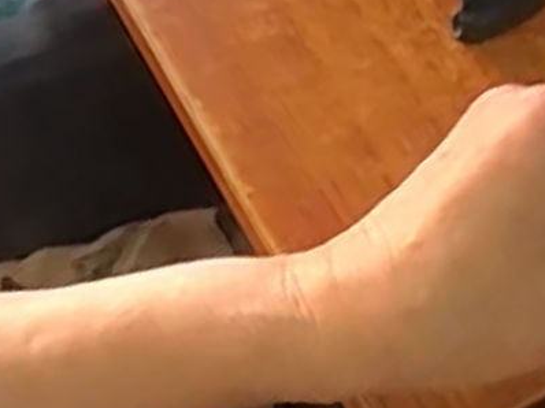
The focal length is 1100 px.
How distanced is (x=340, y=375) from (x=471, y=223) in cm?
5.3

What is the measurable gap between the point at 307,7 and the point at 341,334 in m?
0.172

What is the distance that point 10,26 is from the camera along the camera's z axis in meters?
0.846

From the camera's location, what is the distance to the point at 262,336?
28.8 cm

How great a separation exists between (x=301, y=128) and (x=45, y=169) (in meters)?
0.470

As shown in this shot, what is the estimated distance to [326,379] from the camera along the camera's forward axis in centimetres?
28.9

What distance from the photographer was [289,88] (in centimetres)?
40.2

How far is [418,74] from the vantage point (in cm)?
40.4

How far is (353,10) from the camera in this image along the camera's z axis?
418mm

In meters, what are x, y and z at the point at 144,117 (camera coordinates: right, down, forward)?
(-0.091, -0.062, 0.827)

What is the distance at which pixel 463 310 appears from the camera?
0.275 metres

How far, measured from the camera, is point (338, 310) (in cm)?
28.4

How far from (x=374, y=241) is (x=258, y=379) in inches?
1.91

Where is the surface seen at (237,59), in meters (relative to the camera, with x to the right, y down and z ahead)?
(-0.012, -0.051, 0.407)

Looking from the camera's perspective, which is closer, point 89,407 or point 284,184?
point 89,407

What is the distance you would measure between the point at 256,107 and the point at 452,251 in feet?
0.454

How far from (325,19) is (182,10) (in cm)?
5.2

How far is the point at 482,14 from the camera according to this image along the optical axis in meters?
0.398

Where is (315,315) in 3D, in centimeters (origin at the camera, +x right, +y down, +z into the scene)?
(1.1, 2.9, 28.6)
